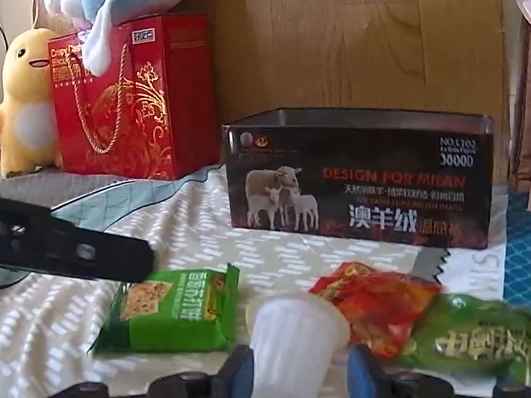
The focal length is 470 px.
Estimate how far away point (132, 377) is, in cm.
21.0
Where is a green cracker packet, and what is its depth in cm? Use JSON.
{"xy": [170, 316], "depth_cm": 22.9}
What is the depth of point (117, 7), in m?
0.442
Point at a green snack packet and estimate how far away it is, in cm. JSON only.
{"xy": [489, 341], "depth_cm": 19.8}
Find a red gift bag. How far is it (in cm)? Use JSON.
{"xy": [132, 97], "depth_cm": 51.2}
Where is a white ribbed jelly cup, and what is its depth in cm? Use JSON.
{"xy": [292, 354], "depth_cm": 18.5}
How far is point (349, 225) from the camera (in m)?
0.342
